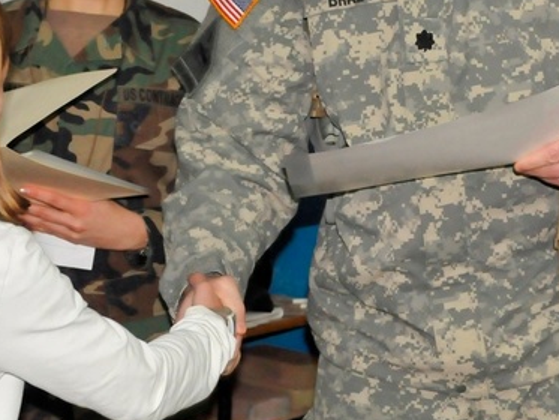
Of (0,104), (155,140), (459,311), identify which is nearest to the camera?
(0,104)

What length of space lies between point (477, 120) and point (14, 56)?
1.09 m

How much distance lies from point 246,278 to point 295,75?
347 millimetres

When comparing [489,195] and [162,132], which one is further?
[162,132]

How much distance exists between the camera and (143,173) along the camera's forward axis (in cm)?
280

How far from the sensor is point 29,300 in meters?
1.75

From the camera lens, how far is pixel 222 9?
96.6 inches

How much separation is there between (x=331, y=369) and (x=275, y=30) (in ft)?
1.78

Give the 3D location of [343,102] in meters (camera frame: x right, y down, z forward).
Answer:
(0.10, -0.17, 2.35)

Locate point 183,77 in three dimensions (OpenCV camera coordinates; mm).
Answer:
(-163, -226, 2558)

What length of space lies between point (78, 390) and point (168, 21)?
4.02 feet

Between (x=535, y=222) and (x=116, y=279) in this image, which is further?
(x=116, y=279)

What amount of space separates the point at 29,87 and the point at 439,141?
2.42 ft

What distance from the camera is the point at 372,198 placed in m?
2.32

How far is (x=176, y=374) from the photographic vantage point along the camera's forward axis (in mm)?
1888

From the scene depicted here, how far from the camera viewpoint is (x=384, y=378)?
2.31 metres

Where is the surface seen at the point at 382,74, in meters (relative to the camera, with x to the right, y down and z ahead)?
(0.16, -0.21, 2.32)

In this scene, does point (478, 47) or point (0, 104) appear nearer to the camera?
point (0, 104)

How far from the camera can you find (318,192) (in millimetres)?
2291

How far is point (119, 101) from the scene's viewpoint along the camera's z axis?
2.80 metres

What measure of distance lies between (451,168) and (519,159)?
0.10 m

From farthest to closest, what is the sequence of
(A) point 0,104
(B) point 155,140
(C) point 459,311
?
(B) point 155,140, (C) point 459,311, (A) point 0,104

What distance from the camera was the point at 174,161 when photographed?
9.27 ft
